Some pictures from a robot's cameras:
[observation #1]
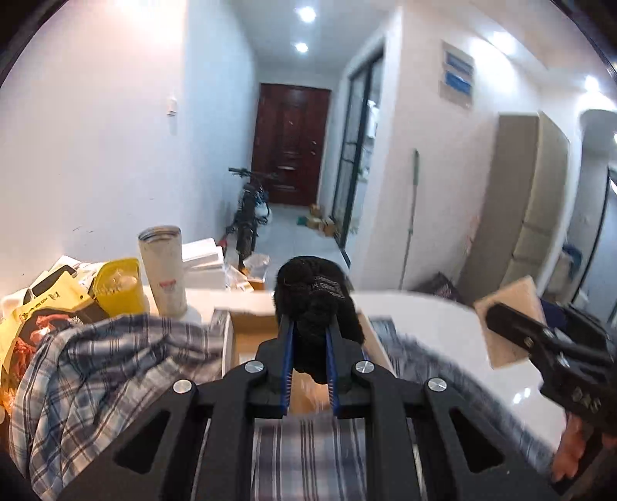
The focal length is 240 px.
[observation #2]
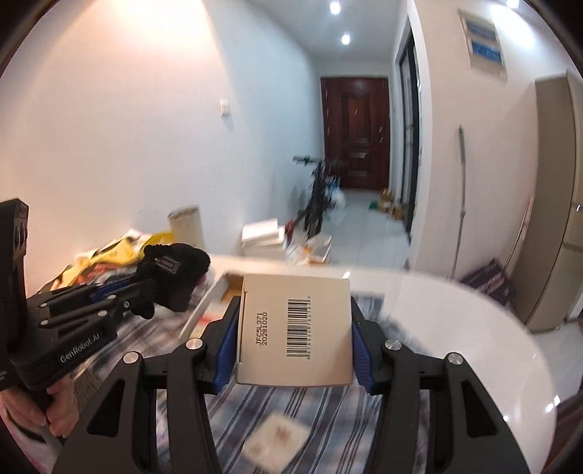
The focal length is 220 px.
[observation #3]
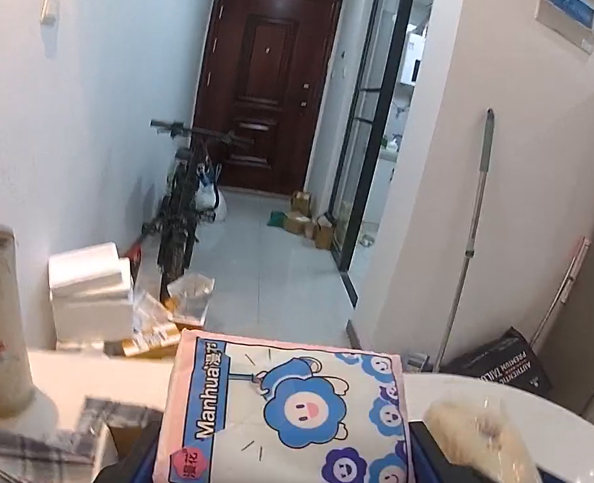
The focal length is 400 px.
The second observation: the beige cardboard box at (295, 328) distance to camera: 0.090 m
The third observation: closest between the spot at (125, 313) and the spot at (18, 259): the spot at (18, 259)
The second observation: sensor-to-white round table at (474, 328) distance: 0.310 m
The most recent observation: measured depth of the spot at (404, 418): 0.100 m
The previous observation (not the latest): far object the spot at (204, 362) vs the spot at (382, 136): the spot at (382, 136)
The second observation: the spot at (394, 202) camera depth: 2.955 m
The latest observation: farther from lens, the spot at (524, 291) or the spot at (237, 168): the spot at (237, 168)
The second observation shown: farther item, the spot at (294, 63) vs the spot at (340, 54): the spot at (340, 54)
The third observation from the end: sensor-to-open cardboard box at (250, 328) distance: 0.392 m
